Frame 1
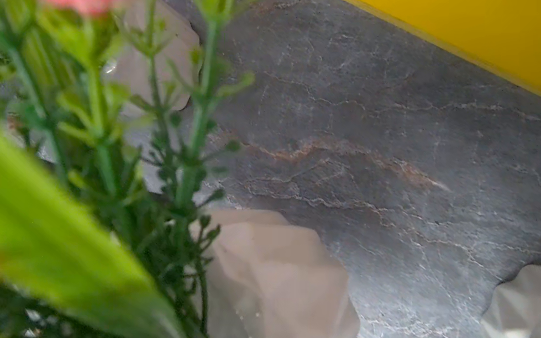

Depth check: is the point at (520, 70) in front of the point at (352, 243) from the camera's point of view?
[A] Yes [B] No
[A] Yes
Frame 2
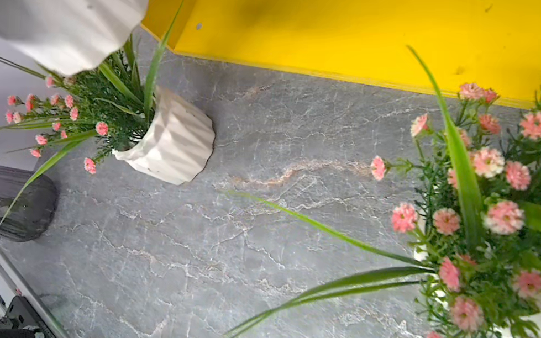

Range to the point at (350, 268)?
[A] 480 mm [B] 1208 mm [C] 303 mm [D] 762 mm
[C] 303 mm
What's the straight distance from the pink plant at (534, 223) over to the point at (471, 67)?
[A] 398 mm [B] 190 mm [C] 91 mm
[B] 190 mm
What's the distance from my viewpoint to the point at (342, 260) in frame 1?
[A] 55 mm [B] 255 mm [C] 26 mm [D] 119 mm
[B] 255 mm
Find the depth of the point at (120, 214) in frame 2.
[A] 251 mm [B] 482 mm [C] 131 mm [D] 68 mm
[B] 482 mm
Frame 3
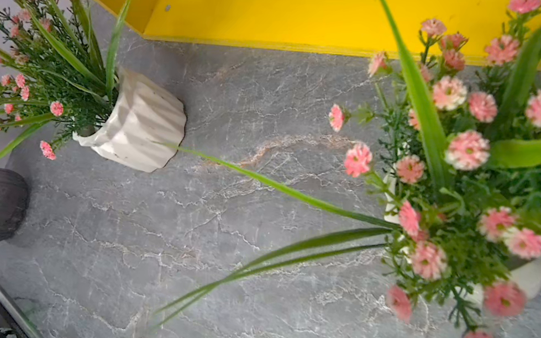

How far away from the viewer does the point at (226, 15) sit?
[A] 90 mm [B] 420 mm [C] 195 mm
[B] 420 mm
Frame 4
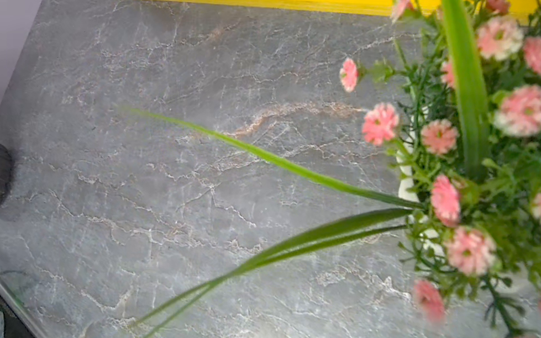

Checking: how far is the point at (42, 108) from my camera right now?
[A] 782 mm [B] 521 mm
[B] 521 mm
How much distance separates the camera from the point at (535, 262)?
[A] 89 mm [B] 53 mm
[A] 89 mm
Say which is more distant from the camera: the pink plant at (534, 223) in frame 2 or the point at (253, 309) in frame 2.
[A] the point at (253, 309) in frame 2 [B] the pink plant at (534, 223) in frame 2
[A] the point at (253, 309) in frame 2
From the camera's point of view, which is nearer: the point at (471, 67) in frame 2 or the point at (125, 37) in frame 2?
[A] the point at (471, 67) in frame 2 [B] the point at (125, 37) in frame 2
[B] the point at (125, 37) in frame 2
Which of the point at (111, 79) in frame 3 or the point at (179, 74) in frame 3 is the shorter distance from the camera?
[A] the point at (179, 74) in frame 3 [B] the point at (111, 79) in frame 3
[B] the point at (111, 79) in frame 3
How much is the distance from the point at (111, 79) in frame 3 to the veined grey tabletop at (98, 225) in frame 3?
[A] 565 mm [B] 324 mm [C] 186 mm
[C] 186 mm
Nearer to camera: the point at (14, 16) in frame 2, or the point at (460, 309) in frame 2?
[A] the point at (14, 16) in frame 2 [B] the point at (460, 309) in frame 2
[B] the point at (460, 309) in frame 2
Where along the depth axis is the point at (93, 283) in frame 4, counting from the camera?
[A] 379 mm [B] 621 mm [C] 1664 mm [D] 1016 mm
[A] 379 mm
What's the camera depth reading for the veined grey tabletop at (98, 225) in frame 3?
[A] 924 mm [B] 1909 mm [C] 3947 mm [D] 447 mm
[D] 447 mm
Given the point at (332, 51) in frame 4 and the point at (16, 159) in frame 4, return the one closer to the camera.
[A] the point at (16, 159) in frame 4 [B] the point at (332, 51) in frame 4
[B] the point at (332, 51) in frame 4
